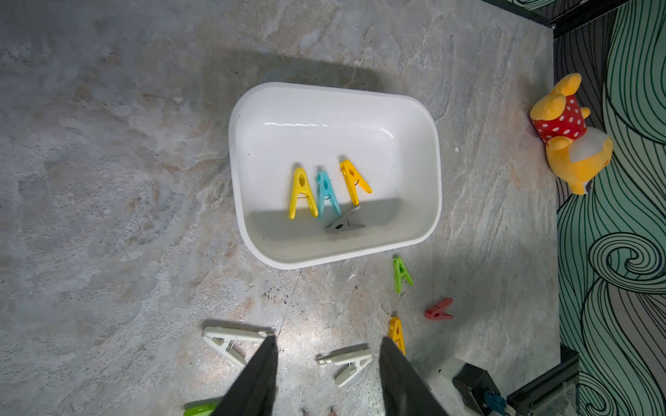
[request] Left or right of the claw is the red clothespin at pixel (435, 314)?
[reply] right
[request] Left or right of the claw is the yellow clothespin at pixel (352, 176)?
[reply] right
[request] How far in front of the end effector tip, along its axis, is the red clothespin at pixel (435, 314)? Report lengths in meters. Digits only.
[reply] 0.202
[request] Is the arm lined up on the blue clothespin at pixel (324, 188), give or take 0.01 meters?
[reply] no
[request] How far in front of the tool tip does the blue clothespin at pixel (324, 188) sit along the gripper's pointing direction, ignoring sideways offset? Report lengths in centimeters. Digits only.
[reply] 21.4
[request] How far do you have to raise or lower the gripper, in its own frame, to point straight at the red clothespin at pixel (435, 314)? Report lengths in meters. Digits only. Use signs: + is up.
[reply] -0.216
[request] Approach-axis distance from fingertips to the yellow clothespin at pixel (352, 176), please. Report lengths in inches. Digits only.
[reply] 9.1
